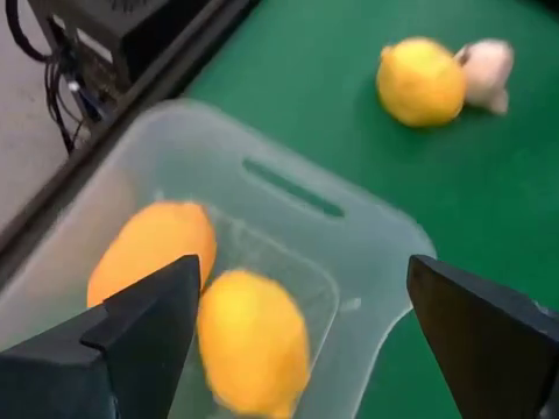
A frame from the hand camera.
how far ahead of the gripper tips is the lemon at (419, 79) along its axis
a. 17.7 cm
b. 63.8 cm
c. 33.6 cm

a.

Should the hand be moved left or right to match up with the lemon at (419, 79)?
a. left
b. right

b.

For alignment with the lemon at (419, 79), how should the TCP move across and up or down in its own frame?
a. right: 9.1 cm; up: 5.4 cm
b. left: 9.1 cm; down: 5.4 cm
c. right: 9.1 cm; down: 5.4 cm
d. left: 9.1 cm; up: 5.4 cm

a.

